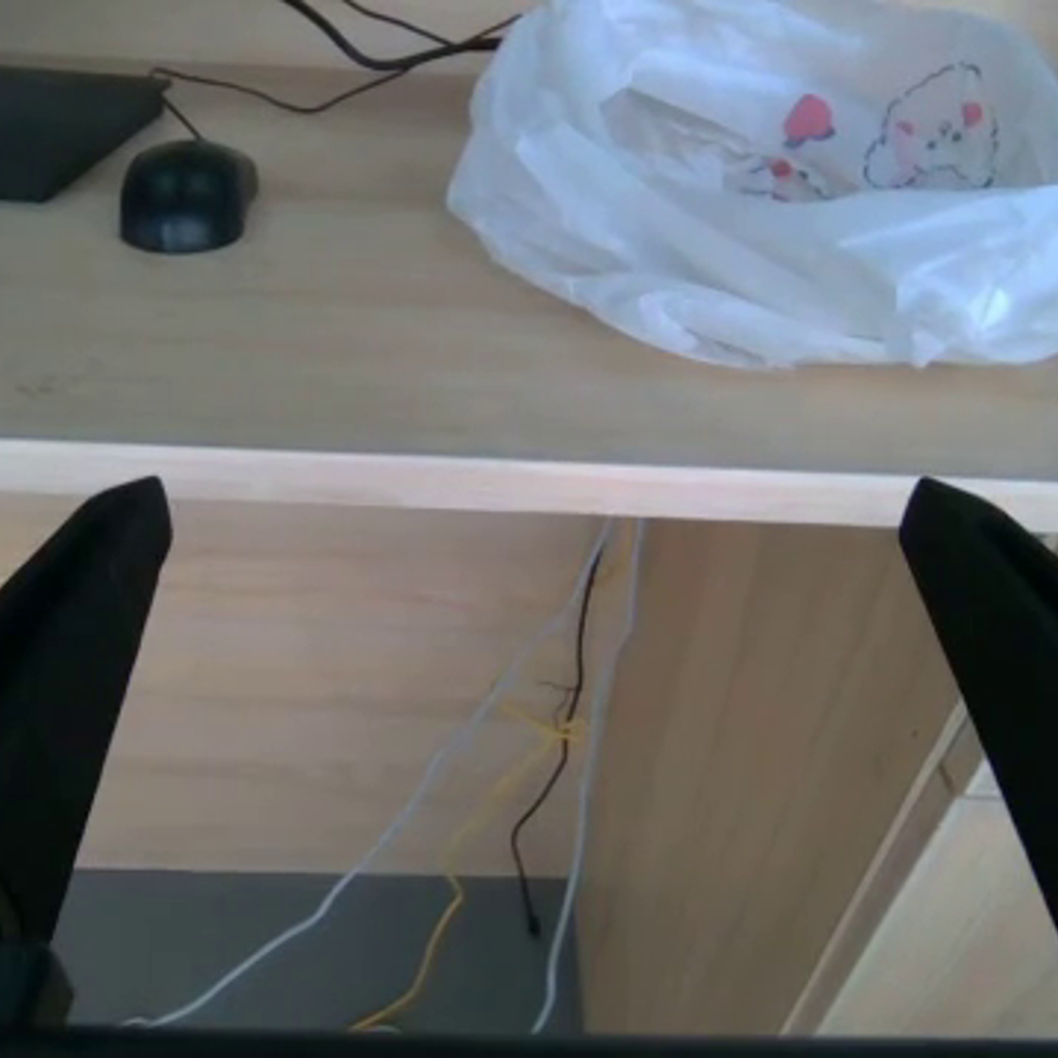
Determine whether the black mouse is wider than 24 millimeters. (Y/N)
Y

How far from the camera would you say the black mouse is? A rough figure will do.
about 391 millimeters

